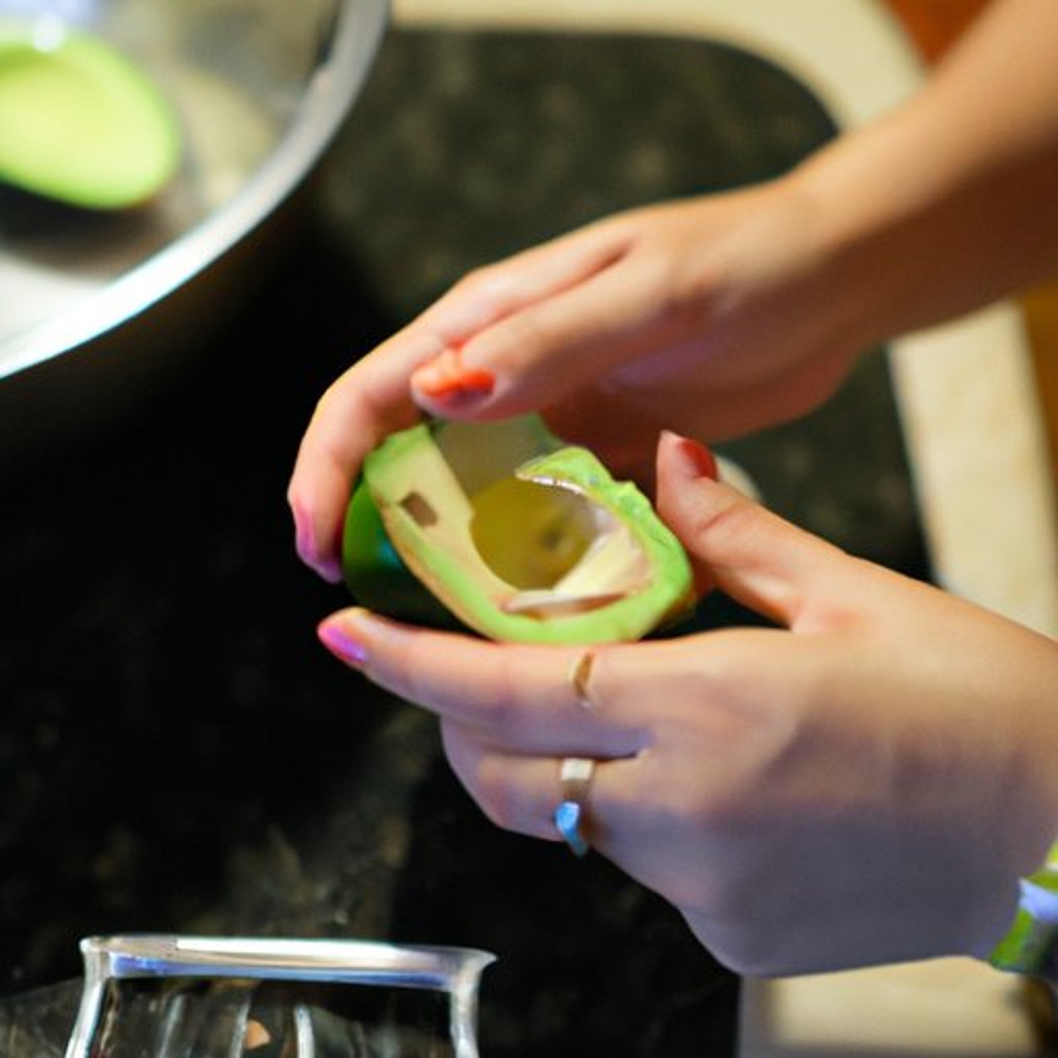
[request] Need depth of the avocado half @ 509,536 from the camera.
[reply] 47.1 cm
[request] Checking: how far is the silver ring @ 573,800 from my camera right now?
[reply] 46.5 cm
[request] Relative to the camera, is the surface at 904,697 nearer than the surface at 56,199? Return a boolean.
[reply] True
